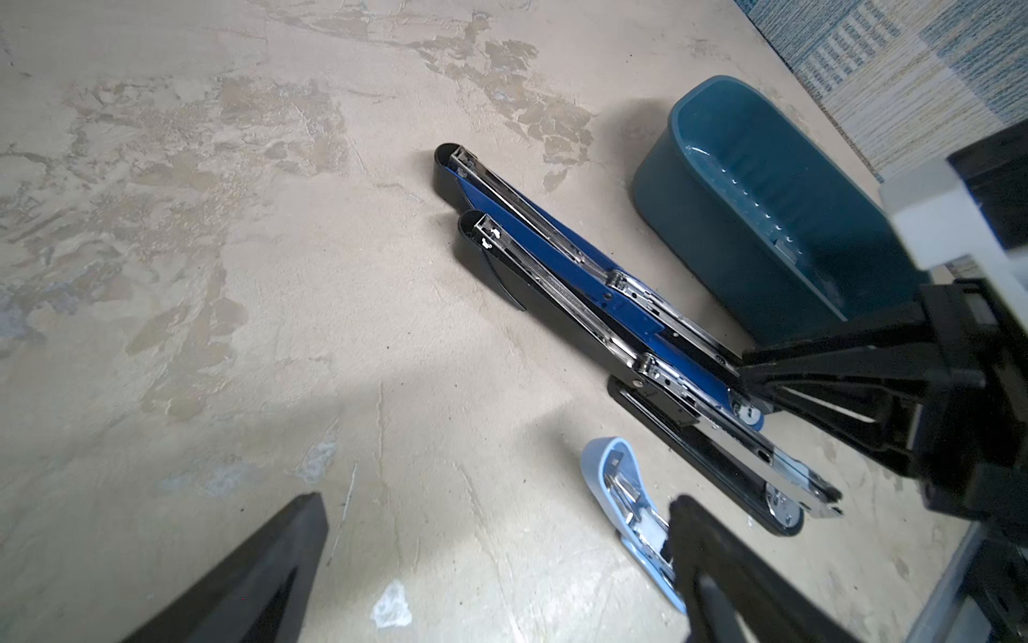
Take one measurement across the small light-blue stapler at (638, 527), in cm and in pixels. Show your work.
Actual size ≈ 10.5 cm
Edge pixels: (596, 439), (678, 609)
Size in the image = √((678 − 596)² + (609 − 439)²) = 189 px
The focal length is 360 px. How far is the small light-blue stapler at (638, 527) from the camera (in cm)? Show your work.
Distance = focal length × actual size / size in the image = 360 × 10.5 / 189 = 20.0 cm
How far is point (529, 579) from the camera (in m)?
0.182
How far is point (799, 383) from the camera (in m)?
0.206
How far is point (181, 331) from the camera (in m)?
0.176
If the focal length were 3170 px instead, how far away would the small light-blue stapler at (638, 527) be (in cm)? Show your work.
Distance = focal length × actual size / size in the image = 3170 × 10.5 / 189 = 176.1 cm
